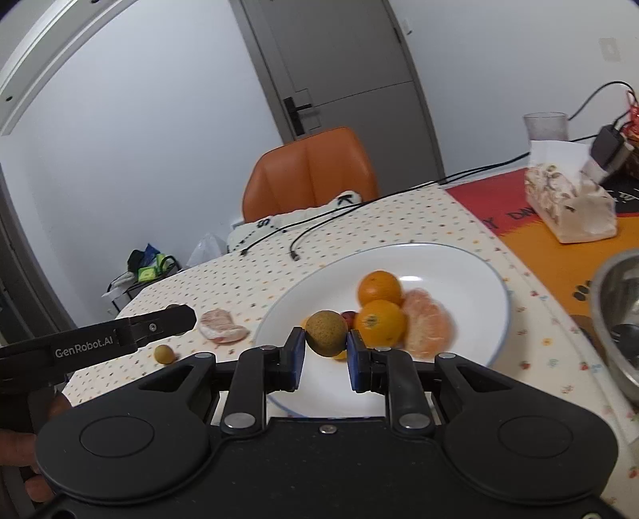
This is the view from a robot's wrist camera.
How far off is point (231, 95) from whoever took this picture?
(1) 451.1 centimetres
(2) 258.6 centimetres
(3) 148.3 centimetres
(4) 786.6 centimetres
(3)

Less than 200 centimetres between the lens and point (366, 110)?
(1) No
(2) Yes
(2)

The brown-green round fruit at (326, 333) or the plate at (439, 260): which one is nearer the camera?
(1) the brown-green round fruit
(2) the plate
(1)

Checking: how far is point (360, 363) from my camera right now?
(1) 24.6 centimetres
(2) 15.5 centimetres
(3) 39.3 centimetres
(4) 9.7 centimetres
(4)

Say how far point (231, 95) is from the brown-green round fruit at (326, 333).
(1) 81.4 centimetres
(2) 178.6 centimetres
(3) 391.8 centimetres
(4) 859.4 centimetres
(2)

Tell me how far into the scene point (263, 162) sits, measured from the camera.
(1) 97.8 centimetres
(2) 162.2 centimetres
(1)

